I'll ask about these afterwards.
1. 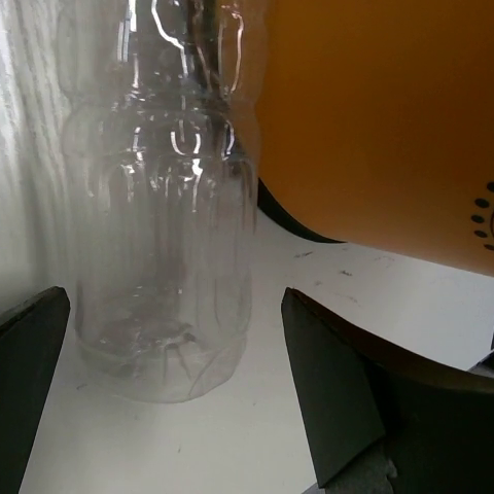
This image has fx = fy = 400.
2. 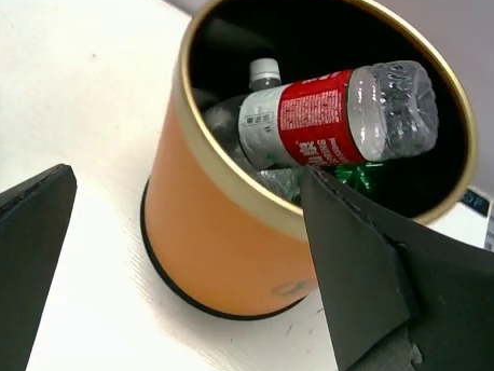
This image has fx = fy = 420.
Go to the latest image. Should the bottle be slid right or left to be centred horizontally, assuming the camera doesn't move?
left
